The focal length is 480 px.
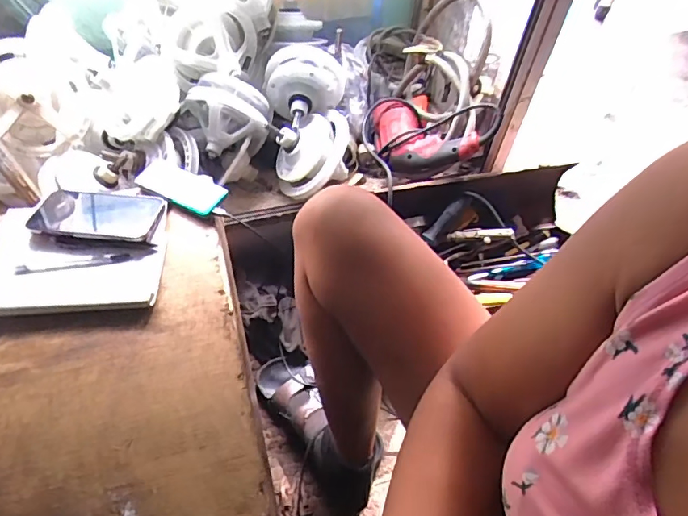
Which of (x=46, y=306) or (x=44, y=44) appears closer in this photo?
(x=46, y=306)

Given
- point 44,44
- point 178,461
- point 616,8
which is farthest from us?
point 616,8

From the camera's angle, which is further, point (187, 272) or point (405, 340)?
point (187, 272)

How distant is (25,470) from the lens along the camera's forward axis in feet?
1.589

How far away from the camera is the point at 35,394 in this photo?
1.725ft

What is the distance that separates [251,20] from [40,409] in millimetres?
667

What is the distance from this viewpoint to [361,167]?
0.919 m

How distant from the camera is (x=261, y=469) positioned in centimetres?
49.4

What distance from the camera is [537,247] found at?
883 mm

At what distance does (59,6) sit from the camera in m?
0.835

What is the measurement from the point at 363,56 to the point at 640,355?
92.2cm

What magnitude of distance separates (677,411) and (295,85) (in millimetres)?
760

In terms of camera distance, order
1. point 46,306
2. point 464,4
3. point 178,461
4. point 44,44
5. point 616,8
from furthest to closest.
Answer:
point 616,8, point 464,4, point 44,44, point 46,306, point 178,461

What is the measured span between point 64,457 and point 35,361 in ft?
0.393

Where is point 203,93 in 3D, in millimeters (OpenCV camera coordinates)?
(-232, -271, 799)

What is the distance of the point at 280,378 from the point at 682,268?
0.703 metres

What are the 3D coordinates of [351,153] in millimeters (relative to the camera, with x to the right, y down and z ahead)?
(14, -196, 907)

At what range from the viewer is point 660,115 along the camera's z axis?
1373mm

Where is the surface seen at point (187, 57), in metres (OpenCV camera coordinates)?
(-0.264, -0.339, 0.819)

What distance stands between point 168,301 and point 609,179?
45.34 inches

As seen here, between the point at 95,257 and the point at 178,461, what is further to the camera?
the point at 95,257

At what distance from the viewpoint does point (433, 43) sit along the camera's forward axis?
891 mm

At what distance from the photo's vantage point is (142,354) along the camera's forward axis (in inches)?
21.90
